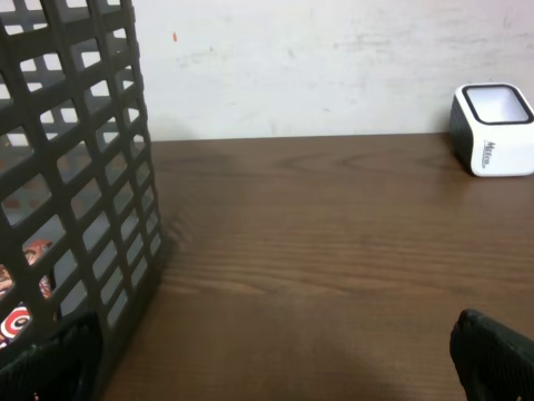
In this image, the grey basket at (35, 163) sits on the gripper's left.
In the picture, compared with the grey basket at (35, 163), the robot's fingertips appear lower.
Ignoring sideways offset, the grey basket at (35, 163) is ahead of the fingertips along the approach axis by 7.9 centimeters.
